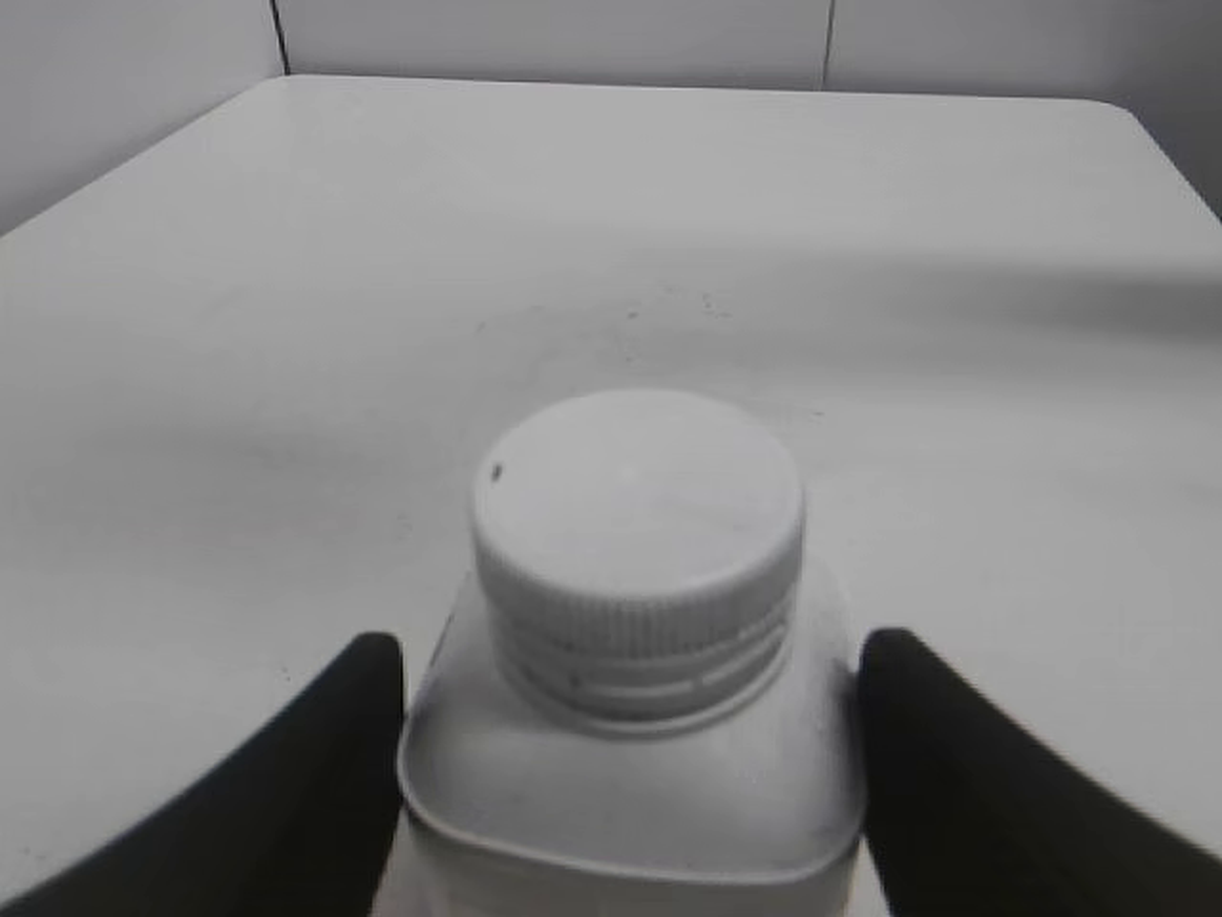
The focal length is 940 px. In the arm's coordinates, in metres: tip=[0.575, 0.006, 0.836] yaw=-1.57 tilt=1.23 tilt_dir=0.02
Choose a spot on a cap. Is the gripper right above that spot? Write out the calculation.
Cap: at (640, 522)
Where the gripper would land: (632, 704)
Gap right in the image: about 0.002 m
Gap up in the image: about -0.002 m
Image right, in the arm's axes = (cos(yaw), sin(yaw)) = (cos(-1.57), sin(-1.57)) = (0.001, -1.000)
Image up, in the arm's axes = (-sin(yaw), cos(yaw)) = (1.000, 0.001)
Move = gap right * image right + gap up * image up = 0.002 * (0.001, -1.000) + (-0.002) * (1.000, 0.001) = (-0.002, -0.002) m
New position = tip + move = (0.575, 0.006) + (-0.002, -0.002) = (0.573, 0.004) m
Distance to move = sqrt((-0.002)^2 + (-0.002)^2) = 0.003 m
Lined up (within 0.02 m)? 0.003 < 0.02, so yes
